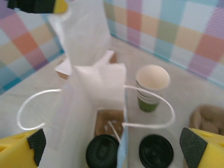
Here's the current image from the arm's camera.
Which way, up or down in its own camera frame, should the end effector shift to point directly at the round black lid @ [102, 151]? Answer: Down.
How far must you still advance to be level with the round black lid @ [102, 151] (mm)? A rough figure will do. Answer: About 152 mm.
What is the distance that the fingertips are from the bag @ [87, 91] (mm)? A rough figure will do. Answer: About 289 mm.
